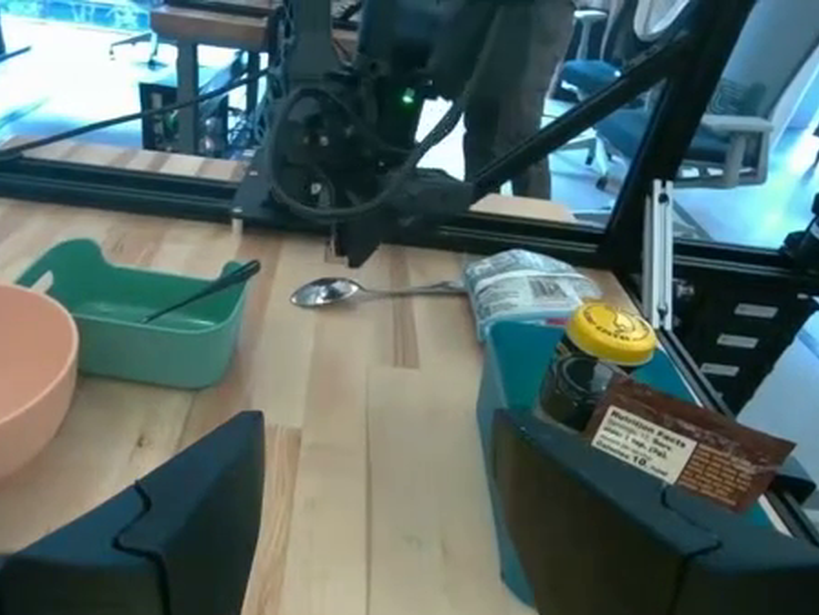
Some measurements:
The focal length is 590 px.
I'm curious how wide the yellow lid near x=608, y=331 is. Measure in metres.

0.049

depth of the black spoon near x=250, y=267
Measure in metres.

0.444

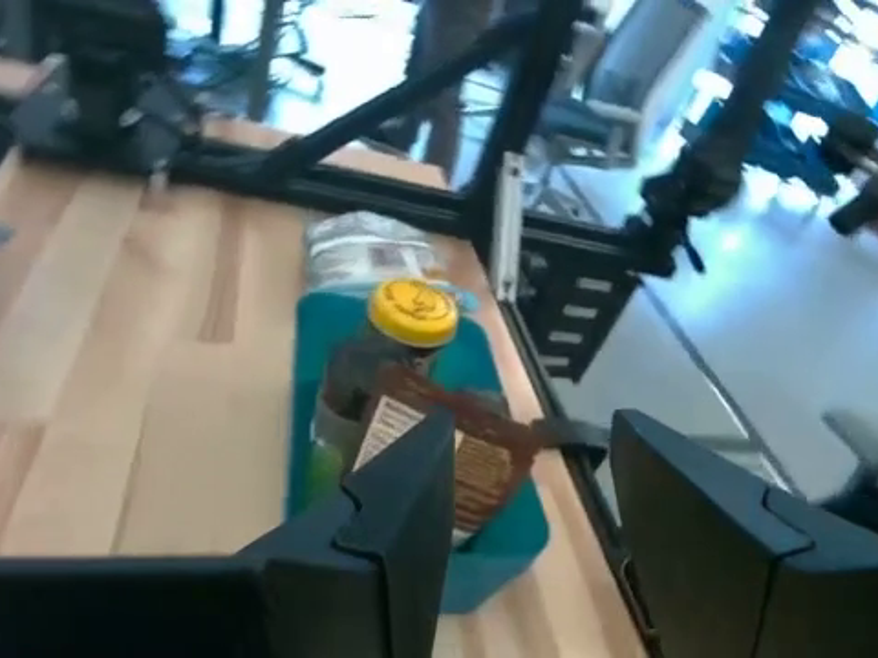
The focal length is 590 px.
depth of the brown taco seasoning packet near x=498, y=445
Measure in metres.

0.263

